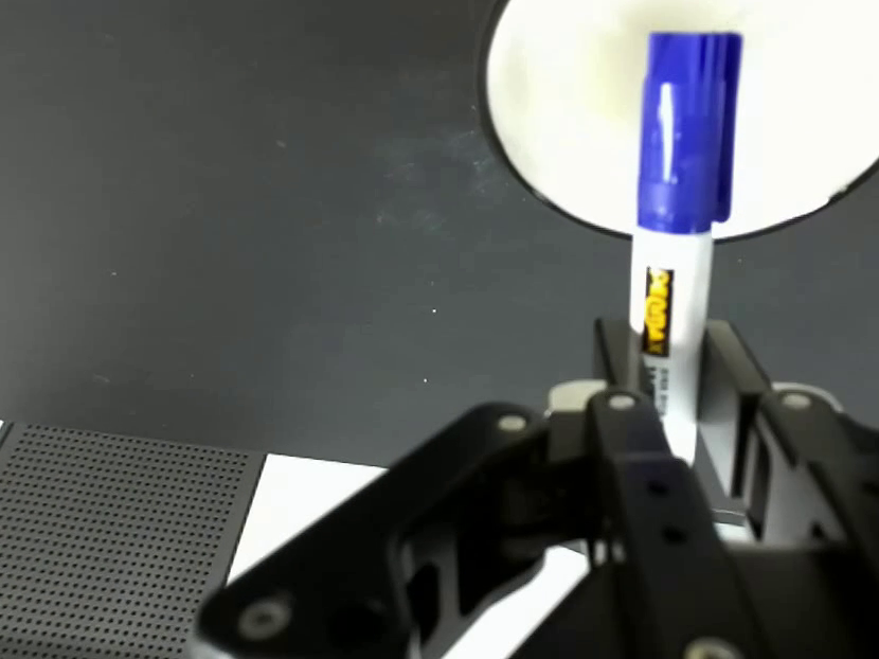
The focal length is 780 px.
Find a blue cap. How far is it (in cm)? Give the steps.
Location: (692, 58)
Edge pixels: (681, 233), (695, 34)
Size in the image = sqrt((695 - 681)^2 + (233 - 34)^2) = 199 px
Physical size: about 3.6 cm
Distance = focal length * physical size / size in the image = 780 * 3.6 / 199 = 14.1 cm
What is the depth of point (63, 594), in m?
0.837
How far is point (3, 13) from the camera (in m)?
0.274
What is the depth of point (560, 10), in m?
0.160
